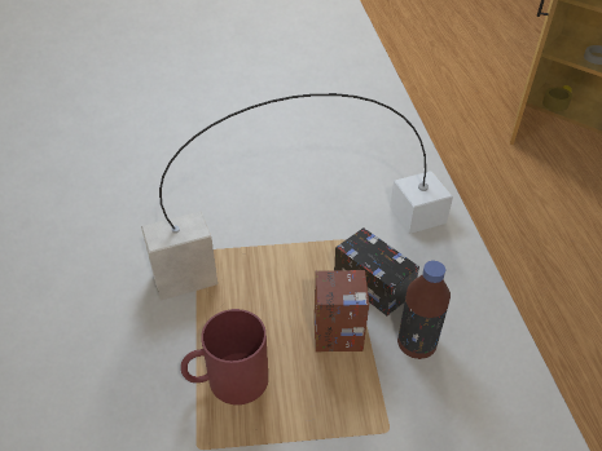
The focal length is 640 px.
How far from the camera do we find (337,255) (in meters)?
1.075

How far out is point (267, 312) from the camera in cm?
105.9

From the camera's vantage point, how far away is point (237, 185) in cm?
128.6

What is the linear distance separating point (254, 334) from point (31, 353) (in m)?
0.367

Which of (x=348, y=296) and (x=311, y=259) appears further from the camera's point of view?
(x=311, y=259)

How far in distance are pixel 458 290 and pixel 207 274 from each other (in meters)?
0.430

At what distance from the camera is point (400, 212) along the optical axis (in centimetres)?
119.9

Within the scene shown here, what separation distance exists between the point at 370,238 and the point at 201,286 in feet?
0.988

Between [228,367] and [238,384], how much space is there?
0.045 metres

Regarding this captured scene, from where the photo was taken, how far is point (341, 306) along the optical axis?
3.025 ft

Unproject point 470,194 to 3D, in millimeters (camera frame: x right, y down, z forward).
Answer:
(599, -109, 2273)

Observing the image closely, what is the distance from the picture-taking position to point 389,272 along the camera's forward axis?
40.41 inches

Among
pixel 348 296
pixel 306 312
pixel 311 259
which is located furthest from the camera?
pixel 311 259

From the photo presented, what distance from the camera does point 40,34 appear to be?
67.97 inches

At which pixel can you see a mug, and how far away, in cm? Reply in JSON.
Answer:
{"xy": [233, 344], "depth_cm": 97.7}

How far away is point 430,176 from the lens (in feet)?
3.932

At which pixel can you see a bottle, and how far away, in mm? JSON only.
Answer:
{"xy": [423, 312], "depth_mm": 915}

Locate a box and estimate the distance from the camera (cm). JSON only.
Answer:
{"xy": [341, 310], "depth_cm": 92.9}

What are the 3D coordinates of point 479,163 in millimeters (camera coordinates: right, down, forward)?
(664, -230, 2394)

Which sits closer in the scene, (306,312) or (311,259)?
(306,312)
